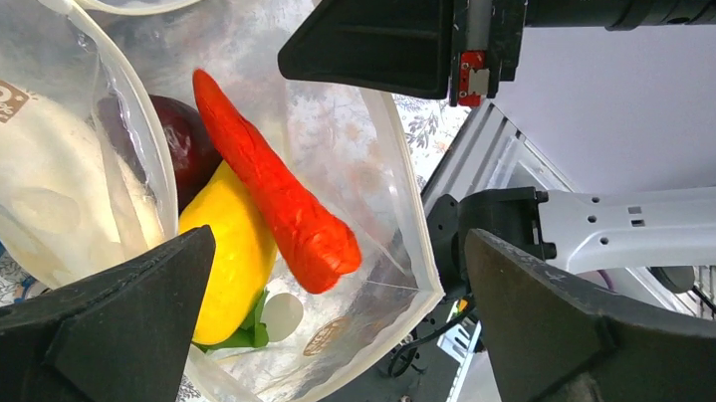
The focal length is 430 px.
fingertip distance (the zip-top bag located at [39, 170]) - 5.0 in
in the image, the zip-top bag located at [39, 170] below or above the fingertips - above
